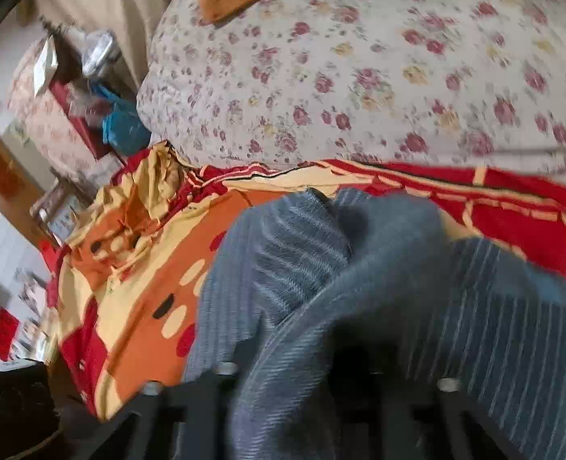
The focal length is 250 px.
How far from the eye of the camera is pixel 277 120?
356 millimetres

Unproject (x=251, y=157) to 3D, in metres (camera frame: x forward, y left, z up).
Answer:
(0.432, 0.057, 0.130)

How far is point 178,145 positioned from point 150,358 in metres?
0.55

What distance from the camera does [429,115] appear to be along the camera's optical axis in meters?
0.21

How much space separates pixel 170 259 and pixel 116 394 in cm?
20.5

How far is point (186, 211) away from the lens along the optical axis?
408 mm

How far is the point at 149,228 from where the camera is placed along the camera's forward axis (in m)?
0.49

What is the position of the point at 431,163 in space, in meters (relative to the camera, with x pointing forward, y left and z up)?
(0.237, -0.163, 0.078)

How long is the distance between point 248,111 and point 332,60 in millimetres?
175

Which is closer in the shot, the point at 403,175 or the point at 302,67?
the point at 403,175

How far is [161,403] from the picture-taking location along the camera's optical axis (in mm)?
57

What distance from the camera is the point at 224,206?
0.38m

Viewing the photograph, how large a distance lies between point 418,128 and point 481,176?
0.09 meters

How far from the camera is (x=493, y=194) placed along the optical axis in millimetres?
176

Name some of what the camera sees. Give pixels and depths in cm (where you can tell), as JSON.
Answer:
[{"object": "garment", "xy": [372, 314], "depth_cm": 9.4}, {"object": "dark bin", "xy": [11, 411]}, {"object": "blue bag", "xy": [125, 123], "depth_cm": 84.8}, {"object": "floral quilt", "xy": [372, 71], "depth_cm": 23.9}]

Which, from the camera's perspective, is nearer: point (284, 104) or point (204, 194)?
point (284, 104)

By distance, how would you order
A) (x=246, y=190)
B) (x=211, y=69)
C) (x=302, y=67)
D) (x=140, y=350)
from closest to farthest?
(x=140, y=350), (x=302, y=67), (x=246, y=190), (x=211, y=69)

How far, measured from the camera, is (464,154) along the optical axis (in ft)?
0.67
